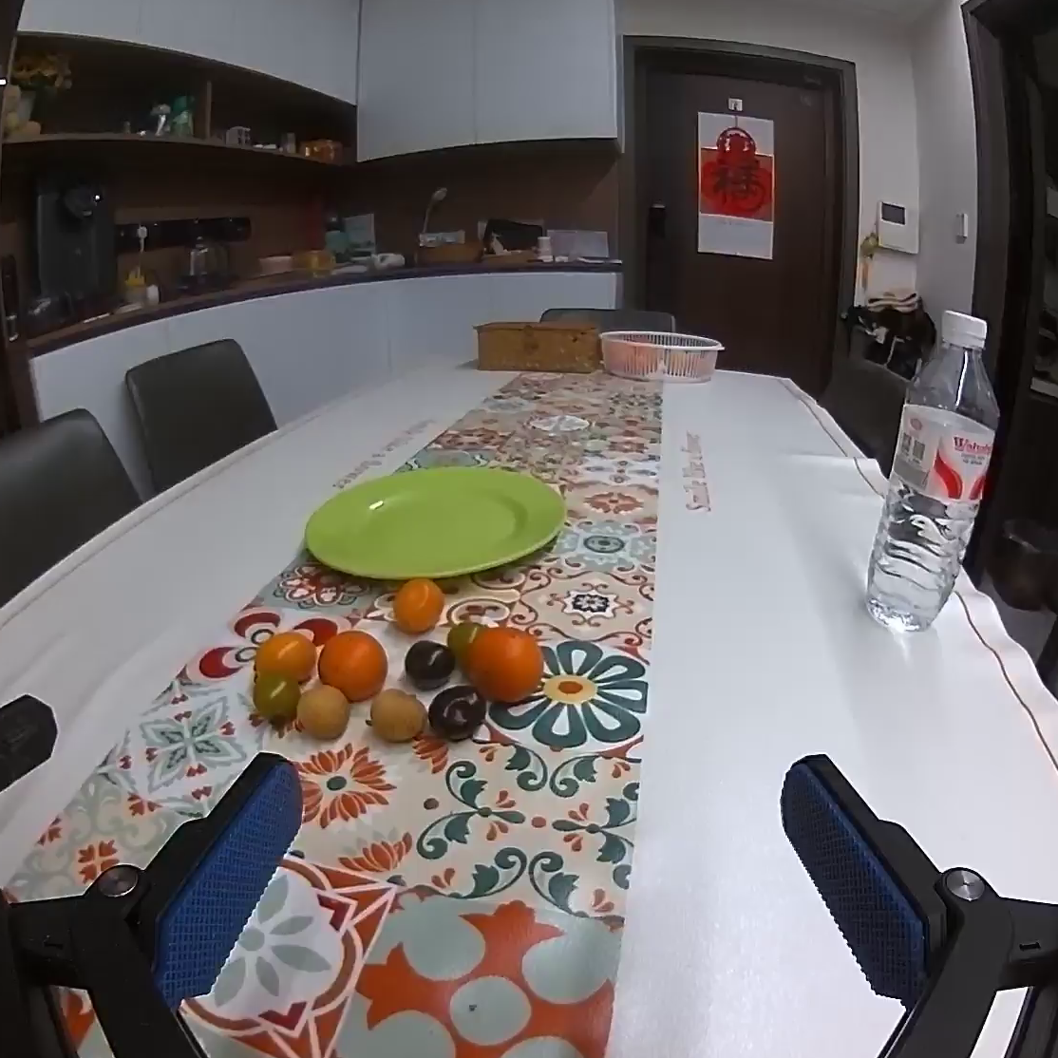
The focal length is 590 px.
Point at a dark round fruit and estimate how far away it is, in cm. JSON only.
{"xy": [457, 710], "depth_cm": 28.2}
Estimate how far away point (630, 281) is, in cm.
213.5
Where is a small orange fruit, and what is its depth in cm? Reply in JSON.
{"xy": [351, 659], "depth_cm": 30.0}
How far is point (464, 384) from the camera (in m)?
1.08
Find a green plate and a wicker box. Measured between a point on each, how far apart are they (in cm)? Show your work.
Green plate: pixel (420, 522), depth ~ 50.5 cm
Wicker box: pixel (504, 347), depth ~ 117.9 cm
Difference in the image plane ~ 45.0 cm
Depth difference = 117.9 - 50.5 = 67.4 cm
Distance = sqrt(difference in the image plane**2 + depth difference**2) = sqrt(45.0**2 + 67.4**2) = 81.0 cm
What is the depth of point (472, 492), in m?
0.55
